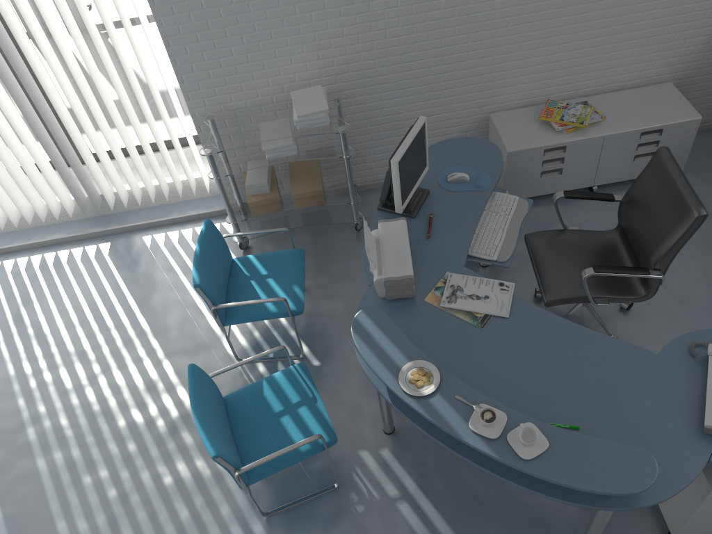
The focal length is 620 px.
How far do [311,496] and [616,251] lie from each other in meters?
2.04

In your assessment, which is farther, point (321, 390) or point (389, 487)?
point (321, 390)

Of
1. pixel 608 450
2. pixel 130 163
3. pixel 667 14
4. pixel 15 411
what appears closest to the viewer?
pixel 608 450

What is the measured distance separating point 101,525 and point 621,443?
2466 millimetres

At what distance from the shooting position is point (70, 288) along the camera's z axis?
418 cm

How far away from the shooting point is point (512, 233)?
307 cm

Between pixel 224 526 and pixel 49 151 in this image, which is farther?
pixel 49 151

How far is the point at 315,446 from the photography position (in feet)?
9.08

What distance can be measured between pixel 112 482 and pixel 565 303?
8.22 ft

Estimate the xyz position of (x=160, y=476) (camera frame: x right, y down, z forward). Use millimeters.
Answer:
(-1013, 1085, 3192)

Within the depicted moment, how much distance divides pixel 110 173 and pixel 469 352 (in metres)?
2.90

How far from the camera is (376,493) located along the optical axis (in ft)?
9.84

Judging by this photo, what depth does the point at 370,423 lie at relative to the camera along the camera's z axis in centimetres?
325

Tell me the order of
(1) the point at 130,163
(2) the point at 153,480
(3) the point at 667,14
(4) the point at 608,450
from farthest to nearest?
(1) the point at 130,163 → (3) the point at 667,14 → (2) the point at 153,480 → (4) the point at 608,450

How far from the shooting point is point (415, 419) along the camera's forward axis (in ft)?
7.90

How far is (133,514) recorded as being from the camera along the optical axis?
3073 mm

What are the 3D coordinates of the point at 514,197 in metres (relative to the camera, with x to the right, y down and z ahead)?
(0.83, -0.36, 3.23)

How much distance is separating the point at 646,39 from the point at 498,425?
9.73 feet

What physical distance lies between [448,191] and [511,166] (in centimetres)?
88

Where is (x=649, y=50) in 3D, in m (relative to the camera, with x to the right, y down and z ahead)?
(1.89, -1.39, 3.97)

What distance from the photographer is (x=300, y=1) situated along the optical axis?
346 centimetres

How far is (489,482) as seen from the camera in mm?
2969
